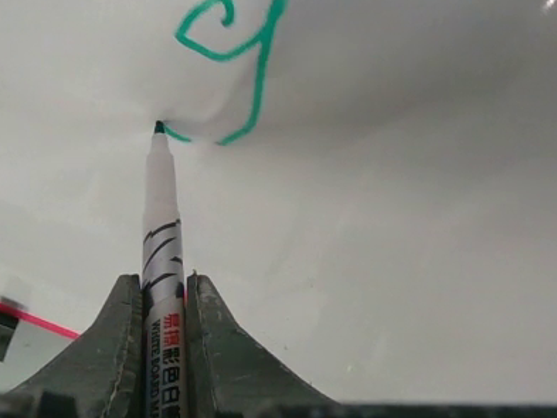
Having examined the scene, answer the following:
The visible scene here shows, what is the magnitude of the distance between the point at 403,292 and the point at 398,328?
2.3 cm

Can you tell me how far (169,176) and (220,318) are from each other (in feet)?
0.214

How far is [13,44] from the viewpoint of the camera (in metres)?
0.163

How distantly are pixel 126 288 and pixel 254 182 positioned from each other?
0.251ft

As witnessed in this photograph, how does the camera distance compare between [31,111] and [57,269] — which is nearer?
[31,111]

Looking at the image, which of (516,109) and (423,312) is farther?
(423,312)

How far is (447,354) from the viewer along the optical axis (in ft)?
0.818

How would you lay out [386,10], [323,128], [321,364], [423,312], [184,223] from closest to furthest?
[386,10] < [323,128] < [184,223] < [423,312] < [321,364]

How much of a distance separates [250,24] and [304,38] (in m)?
0.014

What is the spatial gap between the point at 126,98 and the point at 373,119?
7.0 centimetres

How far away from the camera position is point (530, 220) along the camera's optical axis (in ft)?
0.637

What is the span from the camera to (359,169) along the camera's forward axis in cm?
18.6

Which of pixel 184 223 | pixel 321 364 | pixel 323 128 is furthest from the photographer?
pixel 321 364

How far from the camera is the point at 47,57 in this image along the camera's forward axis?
0.542ft

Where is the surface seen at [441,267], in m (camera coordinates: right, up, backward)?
(0.052, -0.019, -0.213)

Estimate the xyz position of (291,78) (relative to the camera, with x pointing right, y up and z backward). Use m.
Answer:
(0.003, 0.035, -0.165)

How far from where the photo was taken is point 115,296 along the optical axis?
118 millimetres

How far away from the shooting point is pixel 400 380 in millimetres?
268

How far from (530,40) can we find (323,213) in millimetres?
76

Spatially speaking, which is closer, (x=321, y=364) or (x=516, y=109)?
(x=516, y=109)

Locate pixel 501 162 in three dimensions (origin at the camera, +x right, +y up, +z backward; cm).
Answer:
(5.9, 1.3, -18.0)

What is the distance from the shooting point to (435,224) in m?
0.199

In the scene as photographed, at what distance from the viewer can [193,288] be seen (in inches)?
4.99
